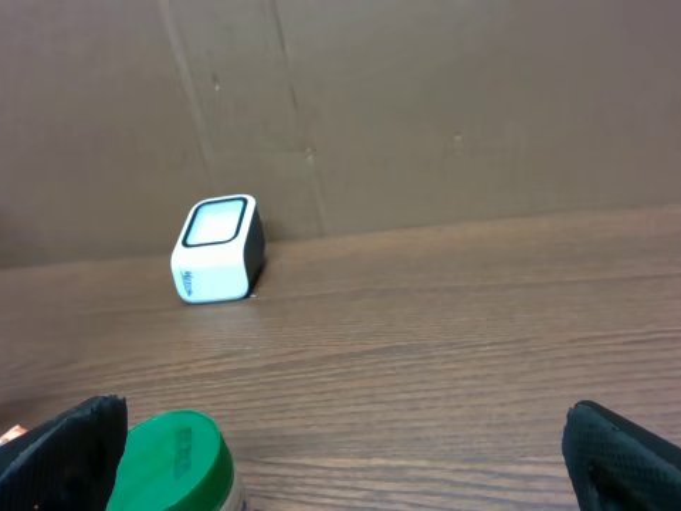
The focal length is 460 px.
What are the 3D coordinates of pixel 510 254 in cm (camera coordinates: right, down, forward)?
(19.0, -0.1, 51.2)

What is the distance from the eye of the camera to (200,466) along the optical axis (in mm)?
210

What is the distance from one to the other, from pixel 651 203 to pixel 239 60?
0.540 meters

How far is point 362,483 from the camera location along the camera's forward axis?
290 mm

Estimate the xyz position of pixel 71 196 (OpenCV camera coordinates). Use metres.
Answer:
(-0.414, -0.091, 0.710)

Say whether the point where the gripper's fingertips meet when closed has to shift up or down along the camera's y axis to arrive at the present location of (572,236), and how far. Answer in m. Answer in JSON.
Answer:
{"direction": "up", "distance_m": 0.056}

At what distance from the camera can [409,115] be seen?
56.3cm

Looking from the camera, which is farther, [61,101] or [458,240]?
[61,101]

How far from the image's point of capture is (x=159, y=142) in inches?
25.21

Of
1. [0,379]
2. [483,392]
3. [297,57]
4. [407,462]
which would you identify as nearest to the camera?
[407,462]

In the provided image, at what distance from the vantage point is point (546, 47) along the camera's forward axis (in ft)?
1.649

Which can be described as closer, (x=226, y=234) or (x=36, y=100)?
(x=226, y=234)

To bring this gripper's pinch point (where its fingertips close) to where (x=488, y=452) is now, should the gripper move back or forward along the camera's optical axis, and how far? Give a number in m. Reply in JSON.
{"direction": "forward", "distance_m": 0.196}

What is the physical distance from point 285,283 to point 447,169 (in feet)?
0.819

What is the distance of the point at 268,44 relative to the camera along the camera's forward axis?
55.4 cm

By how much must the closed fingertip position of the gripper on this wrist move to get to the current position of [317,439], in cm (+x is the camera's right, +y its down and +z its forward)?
(-1.8, 9.7, 23.3)

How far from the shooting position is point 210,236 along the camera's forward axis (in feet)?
1.767

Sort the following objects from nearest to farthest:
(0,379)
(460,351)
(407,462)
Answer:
(407,462)
(460,351)
(0,379)

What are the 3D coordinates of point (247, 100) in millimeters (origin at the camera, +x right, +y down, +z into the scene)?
(-119, -199, 590)

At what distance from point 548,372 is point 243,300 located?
12.94 inches

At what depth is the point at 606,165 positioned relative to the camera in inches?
21.60

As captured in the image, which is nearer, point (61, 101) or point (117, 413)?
point (117, 413)

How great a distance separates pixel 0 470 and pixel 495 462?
0.921 feet

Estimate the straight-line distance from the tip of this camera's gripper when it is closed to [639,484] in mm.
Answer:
52

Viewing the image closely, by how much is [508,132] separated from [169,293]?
464mm

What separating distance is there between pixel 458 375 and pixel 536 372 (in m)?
0.058

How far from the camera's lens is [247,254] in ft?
1.749
